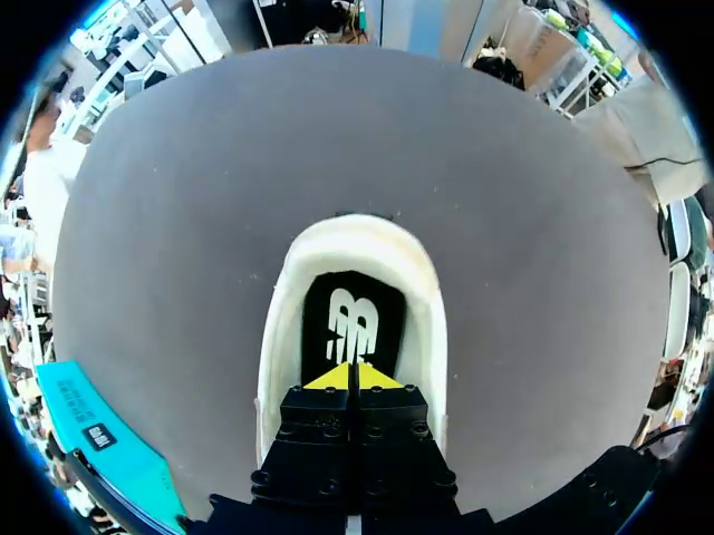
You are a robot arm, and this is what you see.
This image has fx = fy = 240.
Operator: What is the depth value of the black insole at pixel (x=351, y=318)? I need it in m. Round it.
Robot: Around 0.13 m.
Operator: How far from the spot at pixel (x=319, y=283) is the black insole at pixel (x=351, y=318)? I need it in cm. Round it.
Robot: About 3 cm apart.
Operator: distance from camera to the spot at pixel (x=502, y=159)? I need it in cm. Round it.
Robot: The spot at pixel (x=502, y=159) sits about 19 cm away.
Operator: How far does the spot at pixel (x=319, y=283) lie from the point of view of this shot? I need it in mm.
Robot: It's roughly 131 mm from the lens.
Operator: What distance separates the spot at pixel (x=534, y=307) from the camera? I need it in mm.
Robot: Approximately 174 mm.
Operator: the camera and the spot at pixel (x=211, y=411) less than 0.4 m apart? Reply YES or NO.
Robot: YES
